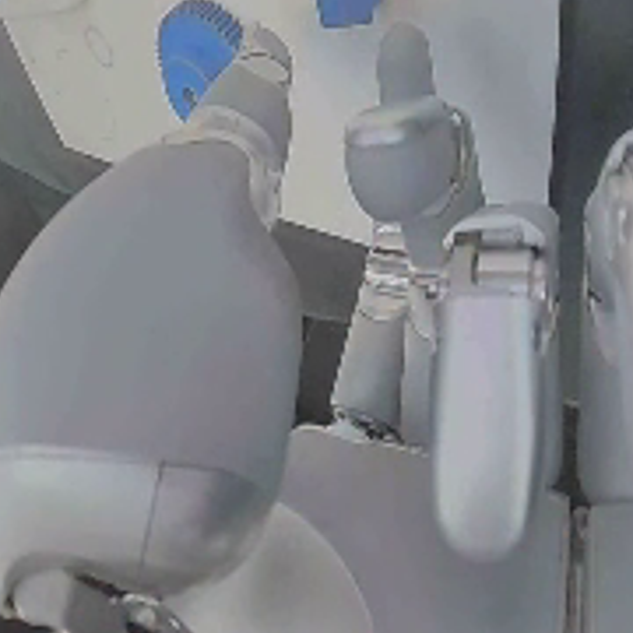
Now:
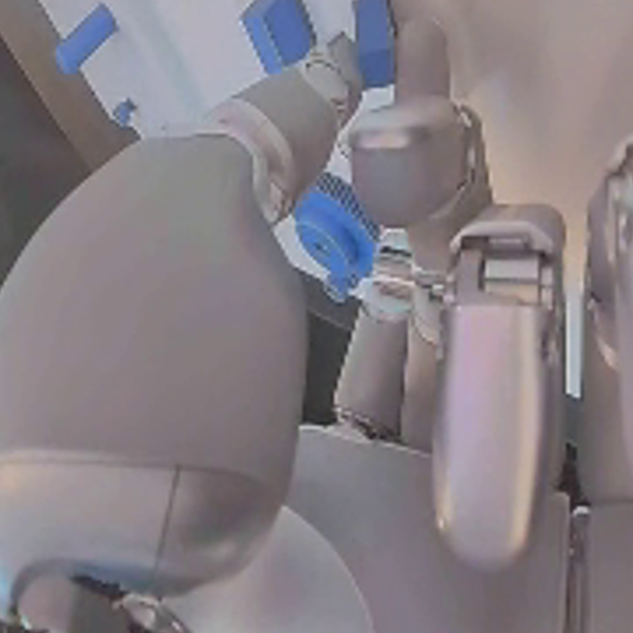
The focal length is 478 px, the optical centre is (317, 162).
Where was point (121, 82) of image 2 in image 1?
out of view
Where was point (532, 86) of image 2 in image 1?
out of view
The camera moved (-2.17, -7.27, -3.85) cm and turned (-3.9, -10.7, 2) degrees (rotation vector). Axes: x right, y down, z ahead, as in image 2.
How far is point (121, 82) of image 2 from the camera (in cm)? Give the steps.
In image 1: out of view, so can't triangulate
Depth by eye ≈ 30.7 cm
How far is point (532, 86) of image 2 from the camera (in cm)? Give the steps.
In image 1: out of view, so can't triangulate
Depth by eye ≈ 13.0 cm
